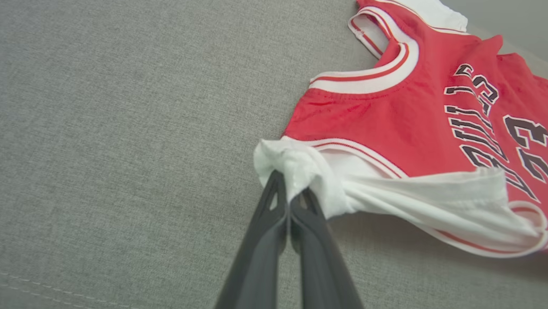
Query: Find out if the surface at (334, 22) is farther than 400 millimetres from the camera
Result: No
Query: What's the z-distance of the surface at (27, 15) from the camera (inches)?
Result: 8.0 inches
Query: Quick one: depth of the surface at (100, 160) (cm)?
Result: 16.7 centimetres
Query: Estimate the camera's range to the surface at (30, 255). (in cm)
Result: 13.9 centimetres
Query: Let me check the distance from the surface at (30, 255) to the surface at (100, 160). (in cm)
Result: 6.4 centimetres
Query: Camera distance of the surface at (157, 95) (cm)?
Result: 19.3 centimetres
